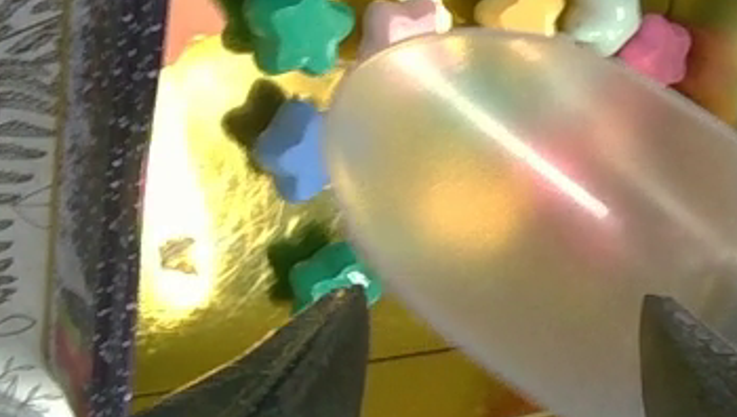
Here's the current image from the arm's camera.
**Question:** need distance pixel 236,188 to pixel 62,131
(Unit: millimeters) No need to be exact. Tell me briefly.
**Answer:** Roughly 42 millimeters.

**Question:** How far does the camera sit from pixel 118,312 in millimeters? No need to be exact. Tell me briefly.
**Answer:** Looks like 165 millimeters.

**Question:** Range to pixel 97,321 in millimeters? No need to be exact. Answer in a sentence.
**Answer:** The depth is 171 millimeters.

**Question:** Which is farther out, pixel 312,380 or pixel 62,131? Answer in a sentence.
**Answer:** That would be pixel 62,131.

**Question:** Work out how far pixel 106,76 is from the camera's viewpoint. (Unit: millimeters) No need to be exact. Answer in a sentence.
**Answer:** I'd estimate 164 millimeters.

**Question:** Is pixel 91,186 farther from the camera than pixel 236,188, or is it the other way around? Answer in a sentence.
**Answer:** Pixel 236,188 is more distant.

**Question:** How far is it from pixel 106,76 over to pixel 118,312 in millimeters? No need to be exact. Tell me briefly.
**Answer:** About 41 millimeters.

